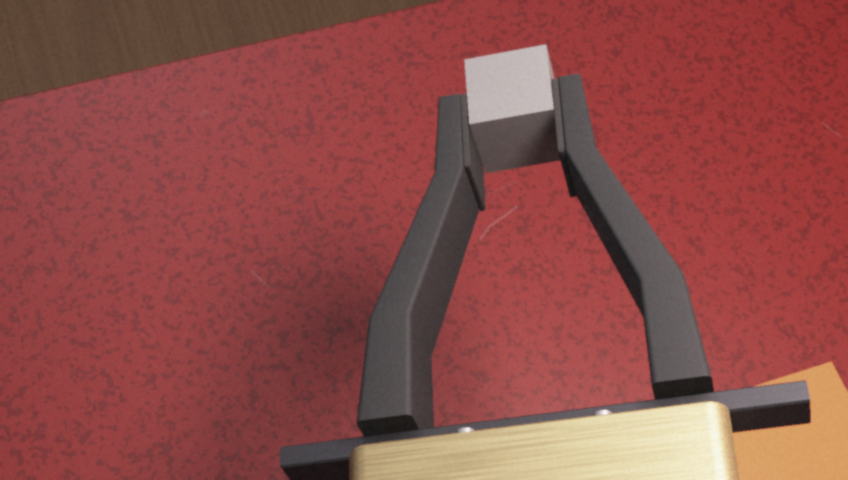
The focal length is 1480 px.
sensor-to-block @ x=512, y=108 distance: 16.3 inches
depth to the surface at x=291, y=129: 23.8 inches
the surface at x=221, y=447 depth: 21.0 inches
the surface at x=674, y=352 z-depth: 14.1 inches
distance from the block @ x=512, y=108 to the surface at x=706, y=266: 7.7 inches
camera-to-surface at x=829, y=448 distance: 21.3 inches
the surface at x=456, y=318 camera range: 22.3 inches
